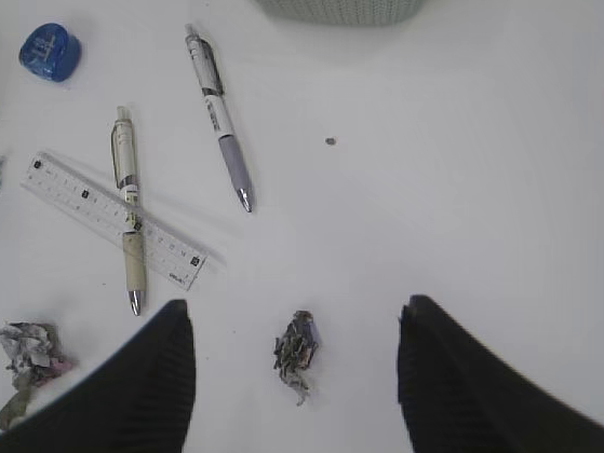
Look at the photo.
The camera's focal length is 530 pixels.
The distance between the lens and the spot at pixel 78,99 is 39.4 centimeters.
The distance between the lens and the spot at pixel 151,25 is 39.5 centimeters.
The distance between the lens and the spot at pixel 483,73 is 34.8 centimeters.
